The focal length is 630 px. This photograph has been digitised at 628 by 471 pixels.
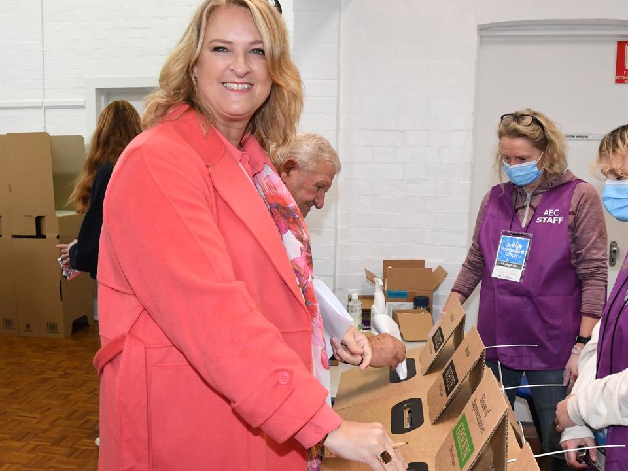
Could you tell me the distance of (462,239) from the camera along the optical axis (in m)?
3.99

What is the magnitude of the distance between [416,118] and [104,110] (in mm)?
1887

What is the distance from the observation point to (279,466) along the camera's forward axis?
1017 mm

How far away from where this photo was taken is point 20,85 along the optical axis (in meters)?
5.60

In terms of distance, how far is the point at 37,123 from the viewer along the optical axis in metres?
5.65

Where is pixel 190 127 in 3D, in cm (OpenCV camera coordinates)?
(-20, -17, 101)

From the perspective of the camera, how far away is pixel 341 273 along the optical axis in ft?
13.5

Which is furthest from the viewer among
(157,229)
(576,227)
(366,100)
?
(366,100)

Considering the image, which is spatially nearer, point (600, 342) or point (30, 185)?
point (600, 342)

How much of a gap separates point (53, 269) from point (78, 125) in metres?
1.37

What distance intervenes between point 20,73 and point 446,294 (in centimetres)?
427

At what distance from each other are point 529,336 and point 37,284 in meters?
4.14

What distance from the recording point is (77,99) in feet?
18.1

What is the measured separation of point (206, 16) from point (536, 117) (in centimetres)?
162

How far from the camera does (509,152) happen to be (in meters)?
2.35

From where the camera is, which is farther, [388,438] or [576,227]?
[576,227]

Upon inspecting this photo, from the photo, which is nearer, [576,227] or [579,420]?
[579,420]

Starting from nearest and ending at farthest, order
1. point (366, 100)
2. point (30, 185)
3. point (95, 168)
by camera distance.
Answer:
point (95, 168)
point (366, 100)
point (30, 185)

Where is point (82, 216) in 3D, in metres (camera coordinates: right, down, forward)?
(-2.04, -0.17, 5.43)

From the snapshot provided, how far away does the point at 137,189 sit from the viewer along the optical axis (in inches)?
34.5

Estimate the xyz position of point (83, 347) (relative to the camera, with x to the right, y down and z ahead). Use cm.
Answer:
(-186, 90, 496)

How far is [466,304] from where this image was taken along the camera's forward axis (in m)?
4.01

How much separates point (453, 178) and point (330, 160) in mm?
2012
